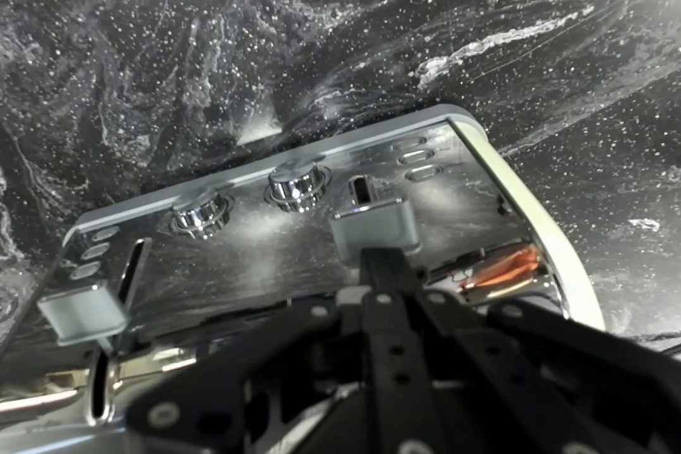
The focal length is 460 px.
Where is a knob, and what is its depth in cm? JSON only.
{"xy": [297, 180], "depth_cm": 22.8}
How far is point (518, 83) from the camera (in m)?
0.271
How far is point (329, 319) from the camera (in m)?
0.118
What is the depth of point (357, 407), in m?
0.089
